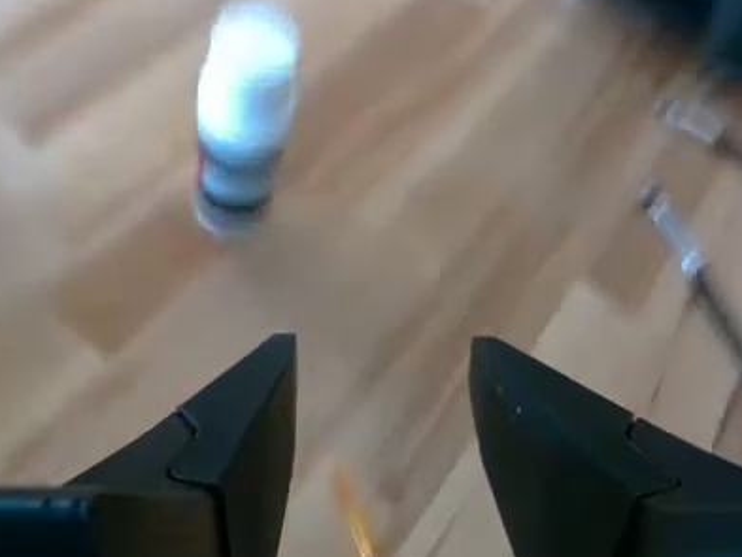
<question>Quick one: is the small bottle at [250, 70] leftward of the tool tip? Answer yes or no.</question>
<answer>Yes</answer>
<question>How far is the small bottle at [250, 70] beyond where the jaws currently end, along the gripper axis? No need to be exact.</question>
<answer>94 mm</answer>
